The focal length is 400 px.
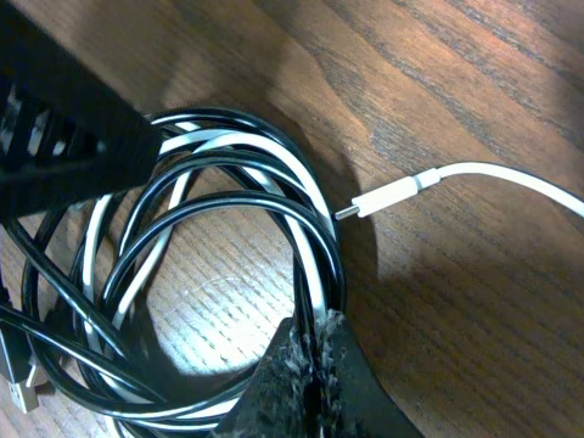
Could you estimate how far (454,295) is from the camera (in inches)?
4.22

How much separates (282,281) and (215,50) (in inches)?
3.20

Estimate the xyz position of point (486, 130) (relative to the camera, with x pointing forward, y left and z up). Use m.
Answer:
(0.109, -0.055, 0.025)

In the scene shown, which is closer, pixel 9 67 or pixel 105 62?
pixel 9 67

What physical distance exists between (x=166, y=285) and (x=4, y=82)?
3.18 inches

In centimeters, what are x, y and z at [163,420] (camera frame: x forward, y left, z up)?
(11.6, 3.7, -5.9)

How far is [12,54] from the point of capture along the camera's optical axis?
63 mm

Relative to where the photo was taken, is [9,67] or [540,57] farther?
[540,57]

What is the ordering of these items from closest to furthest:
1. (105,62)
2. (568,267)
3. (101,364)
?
(568,267)
(101,364)
(105,62)

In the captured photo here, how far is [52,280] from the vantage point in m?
0.128

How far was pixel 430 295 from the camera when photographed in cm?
10.9

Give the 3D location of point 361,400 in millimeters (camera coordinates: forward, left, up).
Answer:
(62, -11, -29)

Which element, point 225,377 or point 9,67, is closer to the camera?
point 9,67

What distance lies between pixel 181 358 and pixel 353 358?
0.244ft

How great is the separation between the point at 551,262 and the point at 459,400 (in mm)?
44

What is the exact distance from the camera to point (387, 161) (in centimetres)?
11.6

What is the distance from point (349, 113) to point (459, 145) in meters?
0.033

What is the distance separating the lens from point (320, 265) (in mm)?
106

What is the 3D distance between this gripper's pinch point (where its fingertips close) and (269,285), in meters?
0.032

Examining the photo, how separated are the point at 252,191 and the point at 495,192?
6.8 cm

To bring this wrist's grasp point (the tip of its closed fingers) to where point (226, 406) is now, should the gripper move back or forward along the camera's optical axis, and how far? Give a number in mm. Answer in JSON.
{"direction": "forward", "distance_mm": 18}

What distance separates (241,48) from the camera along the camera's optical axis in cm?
13.3

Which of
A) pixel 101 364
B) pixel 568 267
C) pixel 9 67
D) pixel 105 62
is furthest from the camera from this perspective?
pixel 105 62

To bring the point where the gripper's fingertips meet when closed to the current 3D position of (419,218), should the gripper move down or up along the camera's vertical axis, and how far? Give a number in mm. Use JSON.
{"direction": "up", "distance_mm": 35}

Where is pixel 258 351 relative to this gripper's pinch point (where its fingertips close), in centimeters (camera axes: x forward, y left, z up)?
(2.7, 1.3, -0.6)

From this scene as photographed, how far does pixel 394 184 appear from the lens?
0.113 meters

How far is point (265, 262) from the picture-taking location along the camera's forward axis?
0.123 m
